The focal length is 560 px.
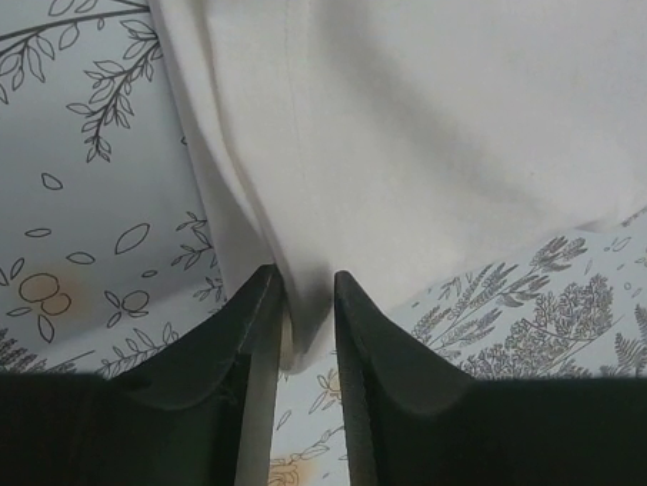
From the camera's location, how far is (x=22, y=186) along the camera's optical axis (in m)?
0.121

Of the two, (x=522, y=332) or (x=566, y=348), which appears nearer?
(x=522, y=332)

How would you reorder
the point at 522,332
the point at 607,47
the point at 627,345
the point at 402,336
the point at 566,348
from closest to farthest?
the point at 402,336, the point at 607,47, the point at 522,332, the point at 566,348, the point at 627,345

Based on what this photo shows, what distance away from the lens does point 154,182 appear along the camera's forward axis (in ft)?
0.444

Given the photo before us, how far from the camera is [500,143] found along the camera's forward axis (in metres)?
0.172

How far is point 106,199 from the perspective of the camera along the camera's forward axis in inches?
5.18

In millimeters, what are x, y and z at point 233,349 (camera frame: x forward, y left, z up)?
(91, 14, -17)

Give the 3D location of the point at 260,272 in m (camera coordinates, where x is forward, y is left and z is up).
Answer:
(0.138, 0.015, -0.007)

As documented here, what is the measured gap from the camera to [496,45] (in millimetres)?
160

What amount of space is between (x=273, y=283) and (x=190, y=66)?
5.3 cm

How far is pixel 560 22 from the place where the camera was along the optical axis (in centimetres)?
16.9

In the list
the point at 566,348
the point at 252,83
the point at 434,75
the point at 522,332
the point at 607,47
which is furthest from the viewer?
the point at 566,348

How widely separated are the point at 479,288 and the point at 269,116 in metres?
0.119

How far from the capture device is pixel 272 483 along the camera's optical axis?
0.697 ft

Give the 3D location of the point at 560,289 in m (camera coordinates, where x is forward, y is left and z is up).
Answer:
(0.247, -0.103, -0.020)

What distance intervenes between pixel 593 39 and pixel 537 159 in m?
0.043

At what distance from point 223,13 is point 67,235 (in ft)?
0.207

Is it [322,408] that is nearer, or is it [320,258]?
[320,258]

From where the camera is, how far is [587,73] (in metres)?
0.183

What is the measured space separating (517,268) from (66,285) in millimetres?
165

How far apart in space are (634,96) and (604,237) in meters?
0.070

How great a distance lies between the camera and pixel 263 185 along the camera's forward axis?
0.143m

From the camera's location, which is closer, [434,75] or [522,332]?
[434,75]
